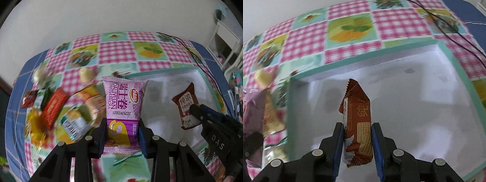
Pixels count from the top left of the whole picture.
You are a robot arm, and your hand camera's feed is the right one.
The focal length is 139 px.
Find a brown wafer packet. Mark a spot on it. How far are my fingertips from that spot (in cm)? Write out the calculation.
Where the fingertips would meet: pixel (357, 127), depth ≈ 12.9 cm
Brown wafer packet: pixel (359, 123), depth ≈ 11.2 cm
Ahead = object depth − fingertip depth = 11.2 − 12.9 = -1.7 cm
Right of the fingertips ≈ 0.2 cm
Down from the fingertips ≈ -0.9 cm
Total distance = √(ahead² + right² + down²) = √((-1.7)² + 0.2² + (-0.9)²) = 1.9 cm
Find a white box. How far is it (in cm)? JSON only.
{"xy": [421, 111], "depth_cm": 19.1}
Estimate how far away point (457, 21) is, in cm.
27.4
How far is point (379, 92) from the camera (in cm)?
21.9
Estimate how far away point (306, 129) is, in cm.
21.0
